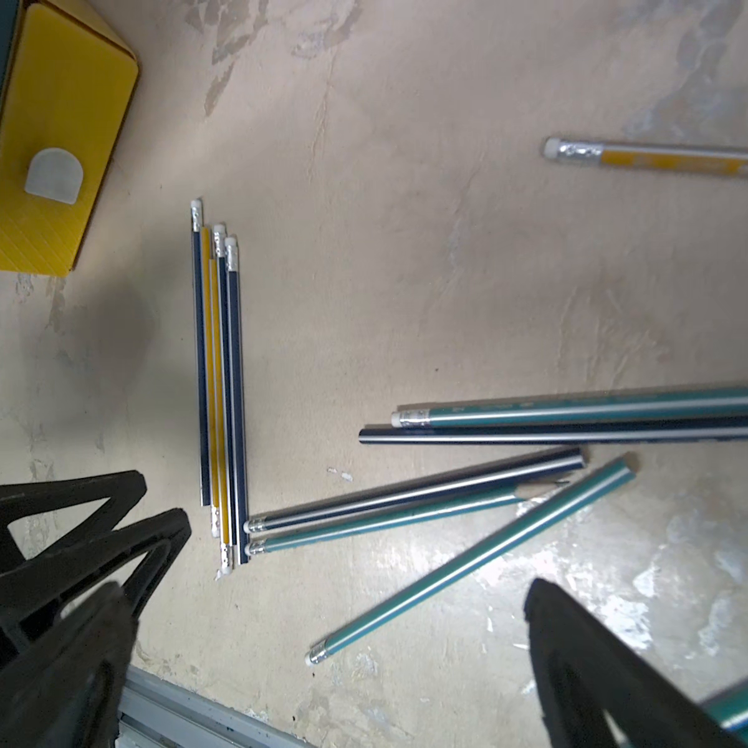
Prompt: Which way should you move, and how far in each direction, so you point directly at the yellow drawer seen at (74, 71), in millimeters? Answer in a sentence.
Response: The end effector points straight at the yellow drawer seen at (74, 71) after shifting 172 mm left and 130 mm up.

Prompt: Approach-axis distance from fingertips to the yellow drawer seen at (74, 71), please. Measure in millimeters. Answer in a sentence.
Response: The forward offset of the yellow drawer seen at (74, 71) from the gripper's fingertips along the approach axis is 272 mm.

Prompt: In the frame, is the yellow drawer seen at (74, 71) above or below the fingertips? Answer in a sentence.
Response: The yellow drawer seen at (74, 71) appears above the fingertips in the frame.

